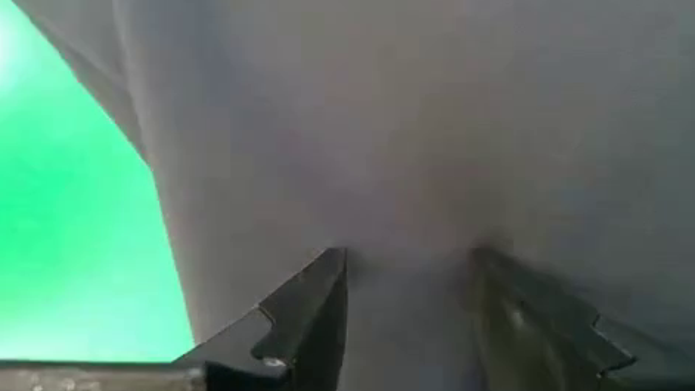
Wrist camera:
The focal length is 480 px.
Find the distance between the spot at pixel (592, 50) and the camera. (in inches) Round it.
4 inches or so.
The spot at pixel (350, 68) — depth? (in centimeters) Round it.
I'd say 11 centimeters.
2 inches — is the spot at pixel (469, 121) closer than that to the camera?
no
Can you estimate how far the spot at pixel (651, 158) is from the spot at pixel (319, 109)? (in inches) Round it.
roughly 3 inches
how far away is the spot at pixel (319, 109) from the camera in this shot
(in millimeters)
112 millimeters from the camera.
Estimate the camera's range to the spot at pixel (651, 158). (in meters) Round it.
That's 0.09 meters.
